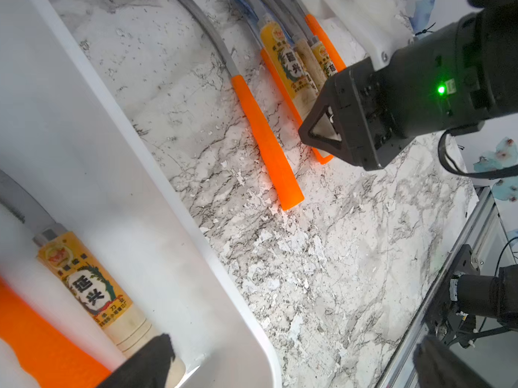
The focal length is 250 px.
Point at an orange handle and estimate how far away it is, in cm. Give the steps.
Location: (279, 170)
Endpoints: (242, 76), (294, 205)
Size in pixels = √((294 - 242)² + (205 - 76)²) = 139 px
Physical size ≈ 14.4 cm
Depth = focal length × physical size / size in pixels = 250 × 14.4 / 139 = 25.9 cm
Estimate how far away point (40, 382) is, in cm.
15.4
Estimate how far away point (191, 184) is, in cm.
23.5
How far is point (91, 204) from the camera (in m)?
0.191
